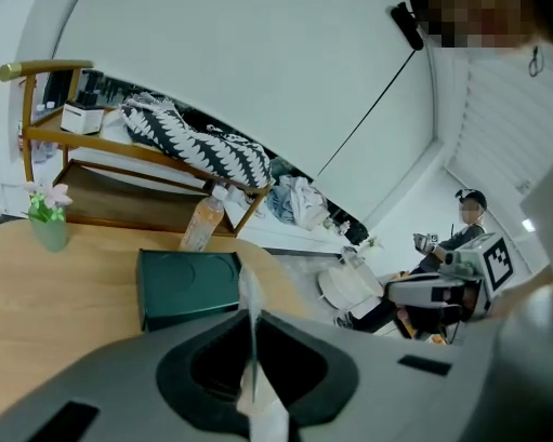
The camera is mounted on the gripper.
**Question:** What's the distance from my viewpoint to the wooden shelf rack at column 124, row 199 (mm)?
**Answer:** 417 mm.

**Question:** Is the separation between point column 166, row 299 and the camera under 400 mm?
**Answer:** yep

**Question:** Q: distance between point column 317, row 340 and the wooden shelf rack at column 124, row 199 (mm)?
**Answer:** Approximately 652 mm.

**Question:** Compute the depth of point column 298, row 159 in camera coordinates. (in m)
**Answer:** Depth: 1.154 m.

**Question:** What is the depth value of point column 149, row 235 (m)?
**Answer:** The camera is 0.372 m from point column 149, row 235.

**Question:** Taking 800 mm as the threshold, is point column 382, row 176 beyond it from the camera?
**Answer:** yep

